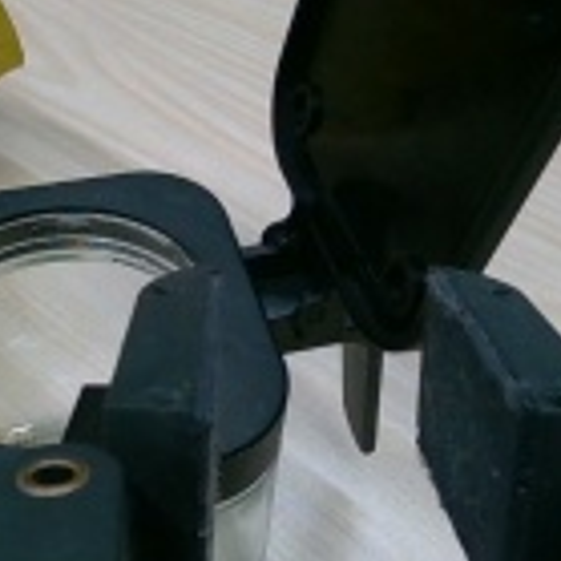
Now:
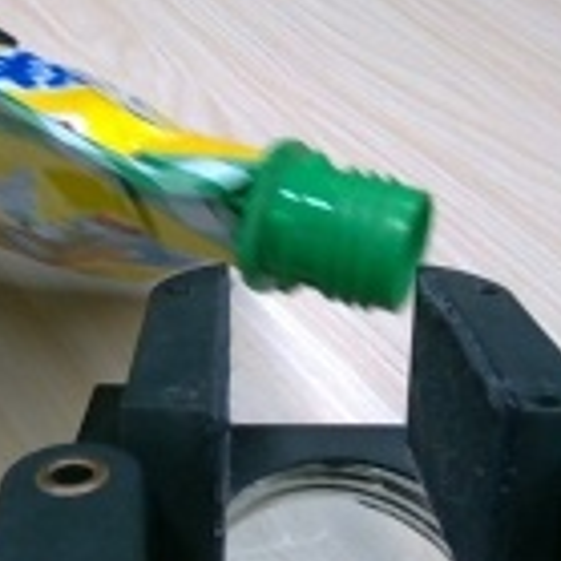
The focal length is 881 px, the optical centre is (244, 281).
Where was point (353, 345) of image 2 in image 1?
hidden
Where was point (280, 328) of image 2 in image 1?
hidden
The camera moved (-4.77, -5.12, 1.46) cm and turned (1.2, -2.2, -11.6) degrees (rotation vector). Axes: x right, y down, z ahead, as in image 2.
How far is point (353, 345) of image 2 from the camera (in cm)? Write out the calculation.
Match in image 1: hidden, so can't triangulate
Depth by eye ≈ 29.7 cm
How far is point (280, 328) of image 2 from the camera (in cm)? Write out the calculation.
Match in image 1: hidden, so can't triangulate
Depth by eye ≈ 29.6 cm
